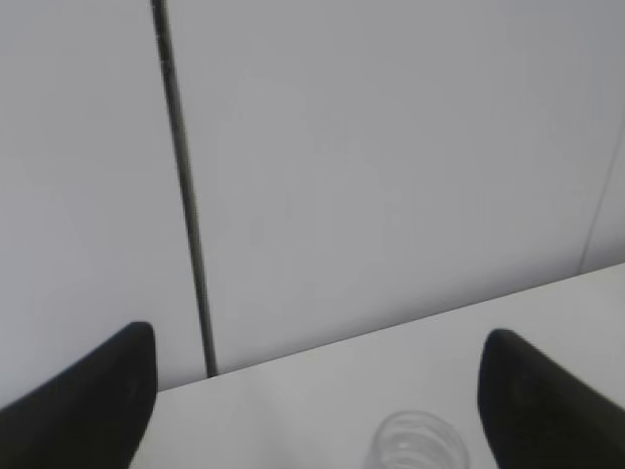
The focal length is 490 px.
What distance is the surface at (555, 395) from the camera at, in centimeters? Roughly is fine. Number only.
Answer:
9
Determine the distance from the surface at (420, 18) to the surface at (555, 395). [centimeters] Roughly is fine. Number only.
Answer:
28
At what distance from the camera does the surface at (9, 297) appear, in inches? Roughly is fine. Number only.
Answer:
12
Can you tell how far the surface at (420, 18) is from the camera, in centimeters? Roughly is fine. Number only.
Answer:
31
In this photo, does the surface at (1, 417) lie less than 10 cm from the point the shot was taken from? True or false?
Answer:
true
